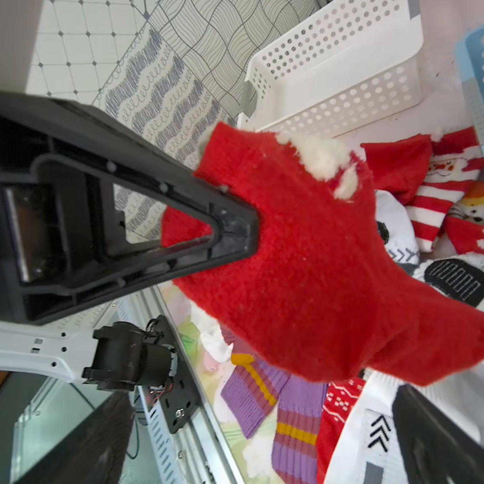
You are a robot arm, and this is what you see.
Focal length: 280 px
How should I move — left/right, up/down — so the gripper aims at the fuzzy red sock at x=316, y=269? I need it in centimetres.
Right: 1.9 cm / up: 3.9 cm.

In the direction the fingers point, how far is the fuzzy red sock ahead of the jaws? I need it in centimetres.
1.8 cm.

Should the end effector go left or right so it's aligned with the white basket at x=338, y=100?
Right.

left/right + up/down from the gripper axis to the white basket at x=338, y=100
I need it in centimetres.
Right: 11.1 cm / up: 8.1 cm.

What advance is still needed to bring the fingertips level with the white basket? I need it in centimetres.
38.2 cm.

